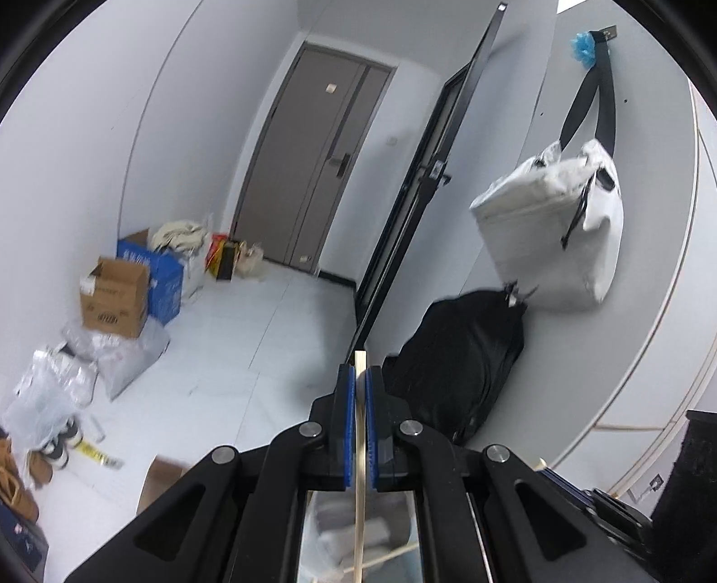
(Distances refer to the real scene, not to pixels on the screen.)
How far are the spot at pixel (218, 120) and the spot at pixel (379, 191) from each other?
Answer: 1411 mm
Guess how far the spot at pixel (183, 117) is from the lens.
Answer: 981 mm
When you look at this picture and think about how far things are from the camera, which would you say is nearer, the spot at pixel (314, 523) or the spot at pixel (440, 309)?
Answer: The spot at pixel (314, 523)
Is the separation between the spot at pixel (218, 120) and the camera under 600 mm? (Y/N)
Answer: N
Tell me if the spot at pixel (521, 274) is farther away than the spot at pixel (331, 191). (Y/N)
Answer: N
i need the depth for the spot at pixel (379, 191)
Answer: 2265 mm
